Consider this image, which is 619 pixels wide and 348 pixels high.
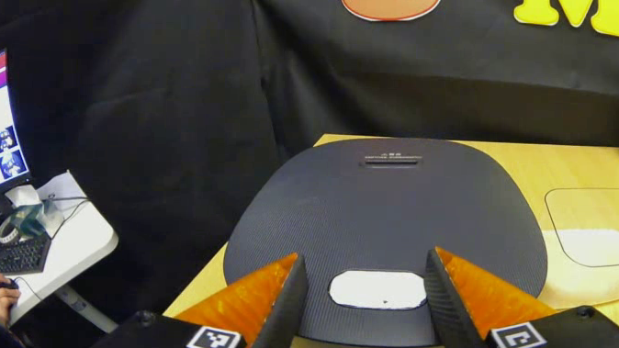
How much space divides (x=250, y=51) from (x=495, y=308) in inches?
33.58

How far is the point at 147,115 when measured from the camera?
26.40 inches

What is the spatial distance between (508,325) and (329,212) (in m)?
0.130

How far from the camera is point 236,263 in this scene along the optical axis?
0.512ft

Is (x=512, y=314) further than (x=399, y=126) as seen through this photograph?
No

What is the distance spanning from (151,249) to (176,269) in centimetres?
12.5

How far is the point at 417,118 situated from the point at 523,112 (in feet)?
0.894

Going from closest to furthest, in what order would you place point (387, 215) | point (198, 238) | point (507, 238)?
point (507, 238)
point (387, 215)
point (198, 238)

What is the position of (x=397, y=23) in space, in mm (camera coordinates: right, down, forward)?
(189, -393, 564)

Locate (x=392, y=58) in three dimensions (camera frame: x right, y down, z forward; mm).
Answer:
(186, -306, 607)

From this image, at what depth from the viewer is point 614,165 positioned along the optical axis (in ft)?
1.272

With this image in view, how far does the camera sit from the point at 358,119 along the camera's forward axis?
2.472 ft

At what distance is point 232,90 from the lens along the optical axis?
2.565 feet

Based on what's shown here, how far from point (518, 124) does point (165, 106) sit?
902mm

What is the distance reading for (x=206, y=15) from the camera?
2.114ft

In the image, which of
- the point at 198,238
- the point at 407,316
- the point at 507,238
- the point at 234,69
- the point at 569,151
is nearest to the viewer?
the point at 407,316

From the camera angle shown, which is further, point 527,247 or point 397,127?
point 397,127

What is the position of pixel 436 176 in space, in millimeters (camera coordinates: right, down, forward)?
(91, 4, 196)

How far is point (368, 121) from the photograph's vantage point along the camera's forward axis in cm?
73.9

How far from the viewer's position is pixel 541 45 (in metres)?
0.423

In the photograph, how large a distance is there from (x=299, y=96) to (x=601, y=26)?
2.683 feet

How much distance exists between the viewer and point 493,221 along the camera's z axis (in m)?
0.146

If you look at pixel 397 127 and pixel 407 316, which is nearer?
pixel 407 316
